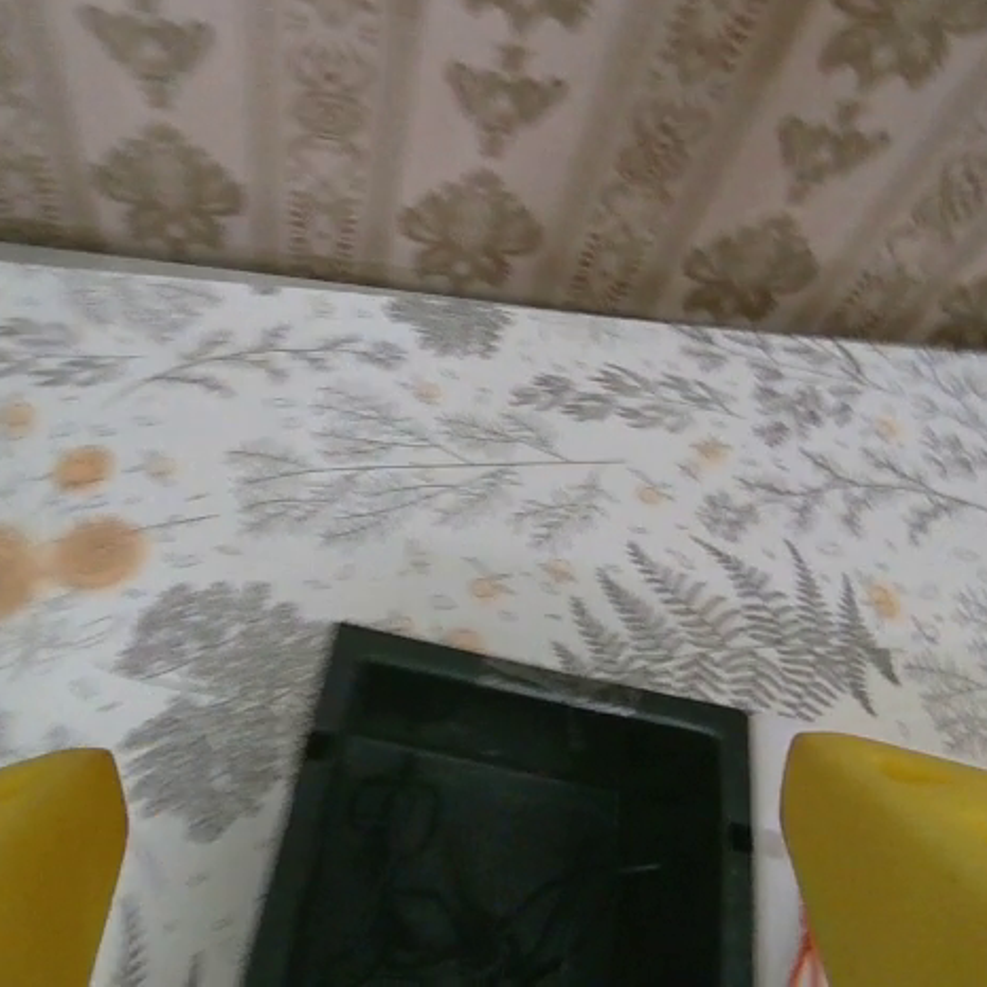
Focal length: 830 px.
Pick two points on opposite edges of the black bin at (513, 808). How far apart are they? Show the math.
Real span ~ 11.9 cm
Edge pixels: (293, 805), (748, 805)
Apparent span = 748 - 293 = 455 px
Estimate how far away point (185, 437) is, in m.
0.340
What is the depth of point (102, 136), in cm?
35.6
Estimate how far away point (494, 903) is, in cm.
26.4
